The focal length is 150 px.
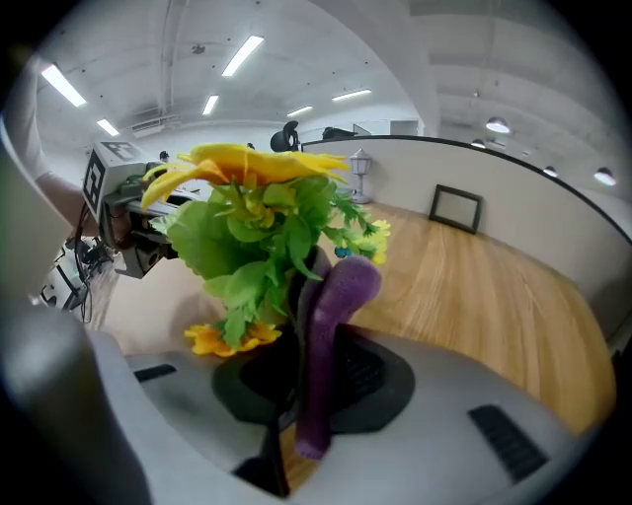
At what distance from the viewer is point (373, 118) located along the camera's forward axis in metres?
3.379

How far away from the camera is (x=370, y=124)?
3.552 metres

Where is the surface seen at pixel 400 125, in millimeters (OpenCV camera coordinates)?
(2471, -3600, 3192)

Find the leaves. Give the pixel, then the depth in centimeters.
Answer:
(252, 231), 8.6 centimeters

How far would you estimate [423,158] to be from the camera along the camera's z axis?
359mm

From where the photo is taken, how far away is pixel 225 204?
86 mm

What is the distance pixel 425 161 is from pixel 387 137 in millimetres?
148

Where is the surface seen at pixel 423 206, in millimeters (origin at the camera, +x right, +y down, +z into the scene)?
(364, -146, 426)

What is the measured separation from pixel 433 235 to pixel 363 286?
33.3 centimetres

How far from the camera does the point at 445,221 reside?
357 mm

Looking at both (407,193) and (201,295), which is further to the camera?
(407,193)

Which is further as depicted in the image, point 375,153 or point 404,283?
point 375,153

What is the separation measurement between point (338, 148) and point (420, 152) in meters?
0.317

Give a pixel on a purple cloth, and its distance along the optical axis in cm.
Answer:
(331,317), 8.7 cm

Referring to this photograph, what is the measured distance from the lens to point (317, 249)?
0.102 meters

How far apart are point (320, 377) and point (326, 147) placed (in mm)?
726

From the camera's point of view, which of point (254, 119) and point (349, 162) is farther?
point (254, 119)

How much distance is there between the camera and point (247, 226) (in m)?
0.085

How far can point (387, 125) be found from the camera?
10.815 ft
